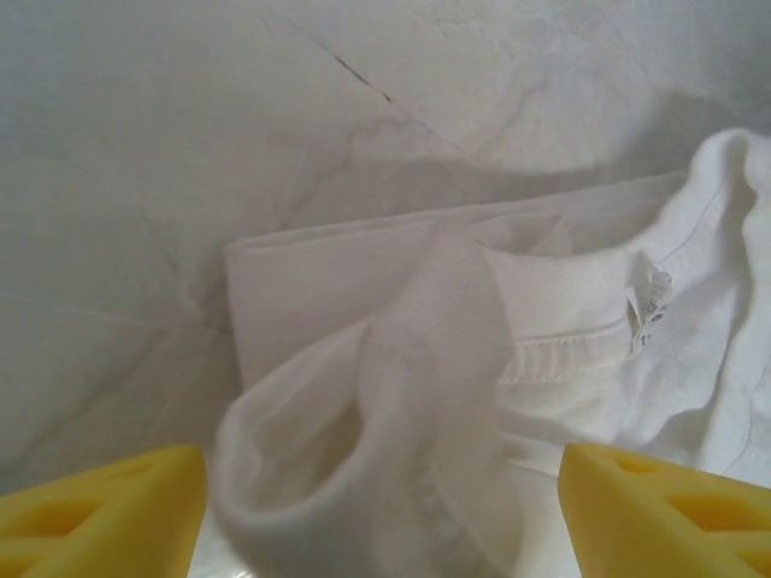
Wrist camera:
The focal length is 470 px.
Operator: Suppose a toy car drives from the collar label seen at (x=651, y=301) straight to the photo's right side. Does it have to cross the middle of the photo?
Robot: no
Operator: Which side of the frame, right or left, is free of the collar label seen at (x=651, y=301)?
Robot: left
